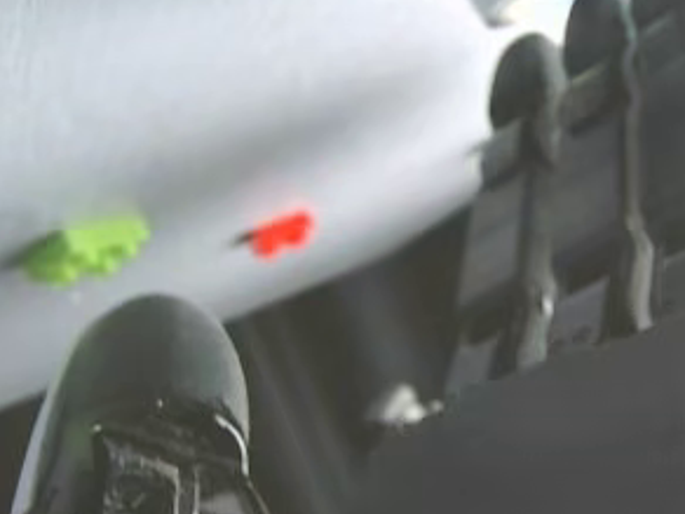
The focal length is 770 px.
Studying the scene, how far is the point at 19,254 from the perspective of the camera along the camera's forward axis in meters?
0.321

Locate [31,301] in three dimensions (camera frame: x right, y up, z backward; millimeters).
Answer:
(-135, -19, -396)

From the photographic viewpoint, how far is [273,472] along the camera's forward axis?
2.584 feet

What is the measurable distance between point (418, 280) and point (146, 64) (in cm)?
62.2

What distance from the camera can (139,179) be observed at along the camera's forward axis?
0.294 meters

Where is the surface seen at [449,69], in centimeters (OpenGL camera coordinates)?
(4.1, 7.5, -30.6)

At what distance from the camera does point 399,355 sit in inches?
31.78

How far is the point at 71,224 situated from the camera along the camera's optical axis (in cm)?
31.2

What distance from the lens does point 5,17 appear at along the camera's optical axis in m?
0.170

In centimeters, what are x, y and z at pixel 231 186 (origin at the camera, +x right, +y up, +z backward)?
(-4.5, 3.0, -34.9)

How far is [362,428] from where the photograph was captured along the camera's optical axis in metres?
0.797

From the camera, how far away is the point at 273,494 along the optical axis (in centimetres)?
78.6

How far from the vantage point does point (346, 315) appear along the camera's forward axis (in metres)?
0.806
